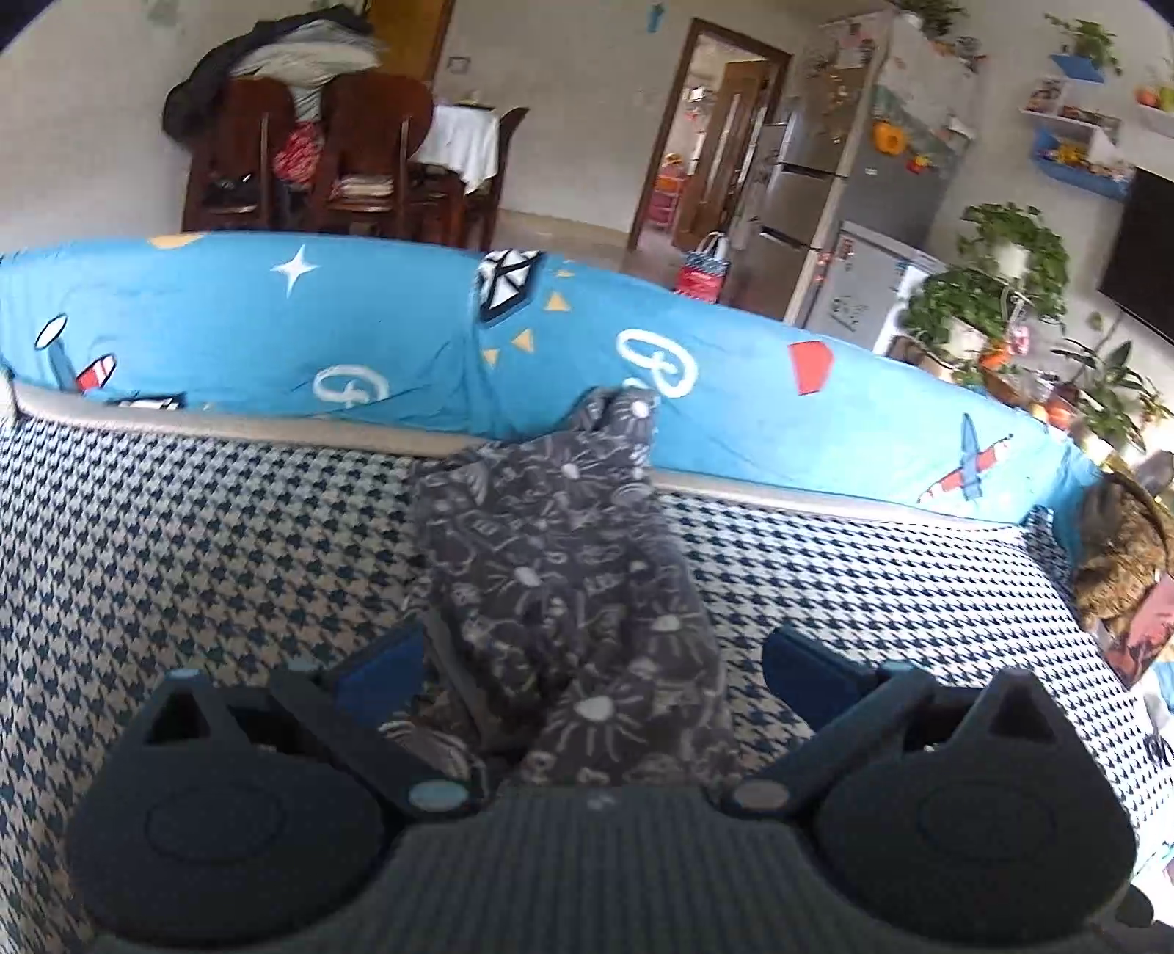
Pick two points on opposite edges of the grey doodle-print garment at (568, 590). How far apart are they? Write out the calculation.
Actual span ~ 16.7 cm
Opposite edges: (427, 593), (694, 589)
Apparent span = sqrt((694 - 427)**2 + (593 - 589)**2) = 267 px
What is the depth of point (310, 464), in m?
0.430
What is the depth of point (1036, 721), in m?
0.068
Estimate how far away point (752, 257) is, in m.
2.535
